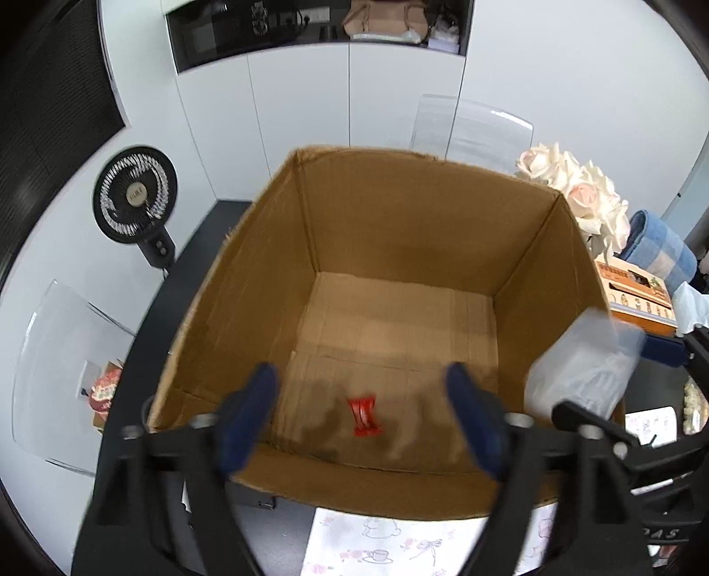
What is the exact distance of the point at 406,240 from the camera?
327mm

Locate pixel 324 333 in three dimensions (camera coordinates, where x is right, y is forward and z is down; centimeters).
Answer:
(-4.9, 35.8, 5.5)

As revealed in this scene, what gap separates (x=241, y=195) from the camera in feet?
4.59

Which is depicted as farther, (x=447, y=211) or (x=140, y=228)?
(x=140, y=228)

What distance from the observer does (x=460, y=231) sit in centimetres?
29.7

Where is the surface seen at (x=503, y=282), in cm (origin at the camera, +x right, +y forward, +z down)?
(20.6, 35.5, -1.5)

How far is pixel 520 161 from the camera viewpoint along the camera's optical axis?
0.30 metres

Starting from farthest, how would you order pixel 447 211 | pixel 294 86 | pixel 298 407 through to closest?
pixel 294 86 → pixel 298 407 → pixel 447 211

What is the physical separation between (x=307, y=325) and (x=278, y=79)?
3.438 ft

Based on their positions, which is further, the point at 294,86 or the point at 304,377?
the point at 294,86

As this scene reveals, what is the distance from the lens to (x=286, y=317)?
31.4 cm

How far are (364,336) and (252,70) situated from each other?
3.756 feet

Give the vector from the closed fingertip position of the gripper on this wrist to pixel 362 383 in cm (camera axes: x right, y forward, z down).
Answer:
(0.2, 19.3, 7.8)

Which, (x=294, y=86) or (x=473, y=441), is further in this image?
(x=294, y=86)

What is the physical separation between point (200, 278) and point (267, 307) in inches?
10.10

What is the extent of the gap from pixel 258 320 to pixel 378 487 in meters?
0.18

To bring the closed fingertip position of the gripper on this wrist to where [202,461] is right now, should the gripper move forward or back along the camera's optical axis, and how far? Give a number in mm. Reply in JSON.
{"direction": "back", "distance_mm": 75}

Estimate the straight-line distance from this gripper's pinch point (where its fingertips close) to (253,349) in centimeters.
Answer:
15.3

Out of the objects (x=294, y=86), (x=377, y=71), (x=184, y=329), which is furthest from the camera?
(x=294, y=86)

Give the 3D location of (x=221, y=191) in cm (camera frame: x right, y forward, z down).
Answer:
(-82.4, 137.5, -59.8)

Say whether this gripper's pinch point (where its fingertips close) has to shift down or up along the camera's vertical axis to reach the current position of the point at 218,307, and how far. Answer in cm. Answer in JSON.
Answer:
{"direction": "up", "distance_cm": 2.4}

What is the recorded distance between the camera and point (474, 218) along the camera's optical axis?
276 millimetres

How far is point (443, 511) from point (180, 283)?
50.7 centimetres

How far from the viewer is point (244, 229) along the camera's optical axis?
0.626 ft

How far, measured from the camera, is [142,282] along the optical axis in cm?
96.5

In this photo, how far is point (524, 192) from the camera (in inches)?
9.00

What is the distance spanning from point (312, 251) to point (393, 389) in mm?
211
